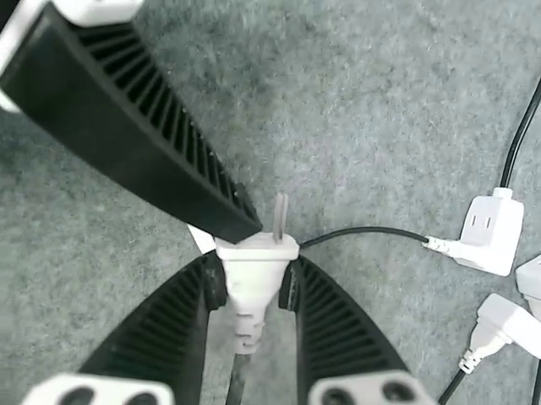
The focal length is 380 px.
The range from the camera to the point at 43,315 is 19.1 cm.
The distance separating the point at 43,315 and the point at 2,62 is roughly 16.0 cm.
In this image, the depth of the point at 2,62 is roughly 7.1 cm.
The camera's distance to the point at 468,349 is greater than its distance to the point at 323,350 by 18.7 cm.
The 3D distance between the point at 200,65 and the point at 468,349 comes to 26.3 cm.
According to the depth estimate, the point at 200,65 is 20.1 cm from the camera.
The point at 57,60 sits 7.0 cm from the camera.
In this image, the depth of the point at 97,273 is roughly 19.7 cm.
